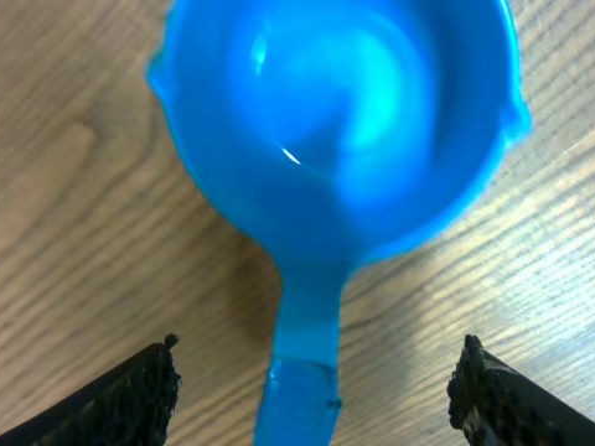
Camera-to-point column 516, row 406 range? Measure in centimeters.
Answer: about 7.0 cm
Camera-to-point column 172, row 77 range? Measure in centimeters.
Answer: about 11.6 cm
Camera-to-point column 203, row 410 range? Measure in centimeters.
Answer: about 19.3 cm
Camera-to-point column 304, row 47 range? Measure in centimeters.
Answer: about 13.6 cm
Camera-to-point column 136, row 359 range? Measure in centimeters.
Answer: about 8.5 cm
